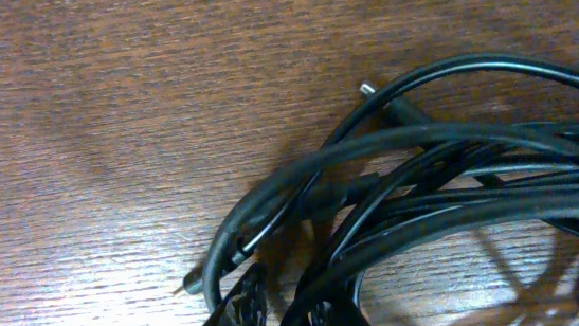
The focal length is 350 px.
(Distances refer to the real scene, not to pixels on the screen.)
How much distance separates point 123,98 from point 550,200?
0.106 m

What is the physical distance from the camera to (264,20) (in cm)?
8.6

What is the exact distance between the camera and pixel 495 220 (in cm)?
7.3

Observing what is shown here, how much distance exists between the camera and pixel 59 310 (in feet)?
0.359

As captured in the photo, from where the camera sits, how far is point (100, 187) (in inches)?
3.93

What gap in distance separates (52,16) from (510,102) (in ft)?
0.398

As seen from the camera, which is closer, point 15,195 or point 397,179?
point 397,179

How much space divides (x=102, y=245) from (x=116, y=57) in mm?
55

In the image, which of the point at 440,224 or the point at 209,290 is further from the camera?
the point at 209,290

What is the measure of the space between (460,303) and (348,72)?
2.80 inches

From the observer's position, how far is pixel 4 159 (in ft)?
0.333

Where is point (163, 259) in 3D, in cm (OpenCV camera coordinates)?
(-3.7, 2.9, 10.2)

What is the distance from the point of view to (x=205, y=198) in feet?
0.319

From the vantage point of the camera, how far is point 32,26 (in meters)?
0.093

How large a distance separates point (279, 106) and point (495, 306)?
0.082m

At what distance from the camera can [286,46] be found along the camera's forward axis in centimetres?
8.7

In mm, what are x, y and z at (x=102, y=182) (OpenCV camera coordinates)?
(-54, 6, 100)

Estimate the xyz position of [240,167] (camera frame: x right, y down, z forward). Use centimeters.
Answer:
(-1.3, 0.1, 9.4)

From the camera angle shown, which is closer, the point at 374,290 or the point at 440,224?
the point at 440,224

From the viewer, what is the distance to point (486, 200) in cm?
8.0

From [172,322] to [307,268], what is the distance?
0.047 metres
